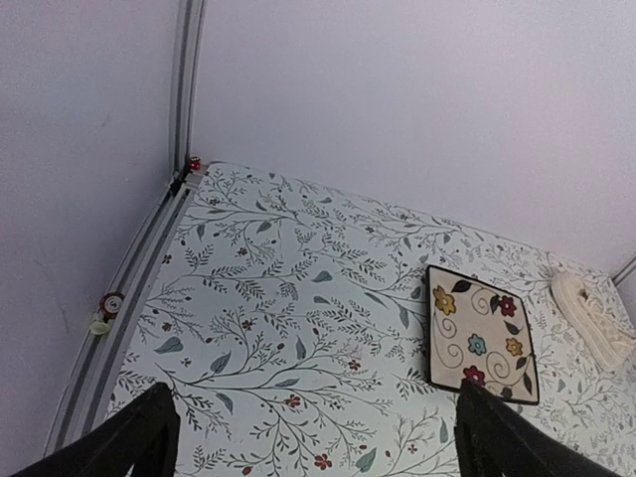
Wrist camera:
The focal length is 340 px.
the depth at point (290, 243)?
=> 50 cm
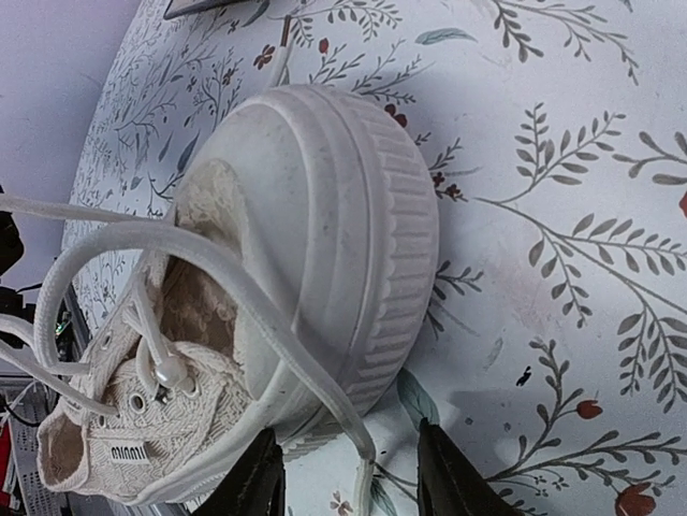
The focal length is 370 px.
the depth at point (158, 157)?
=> 25 cm
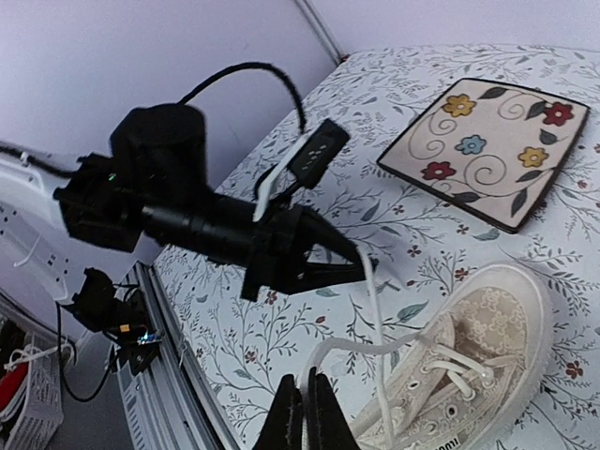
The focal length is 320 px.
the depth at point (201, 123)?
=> 21 cm
